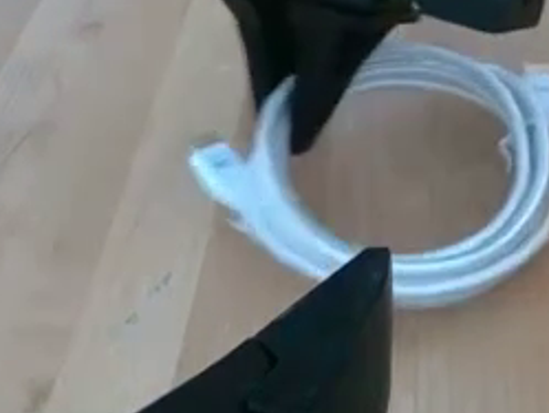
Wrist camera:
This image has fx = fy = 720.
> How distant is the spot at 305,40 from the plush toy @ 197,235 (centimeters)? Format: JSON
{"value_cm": null}
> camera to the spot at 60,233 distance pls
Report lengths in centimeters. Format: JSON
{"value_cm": 35.1}
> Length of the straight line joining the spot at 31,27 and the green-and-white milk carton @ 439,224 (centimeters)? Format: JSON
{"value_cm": null}
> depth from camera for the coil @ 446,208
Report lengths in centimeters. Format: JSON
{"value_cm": 30.9}
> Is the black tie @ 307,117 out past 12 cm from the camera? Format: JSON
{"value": null}
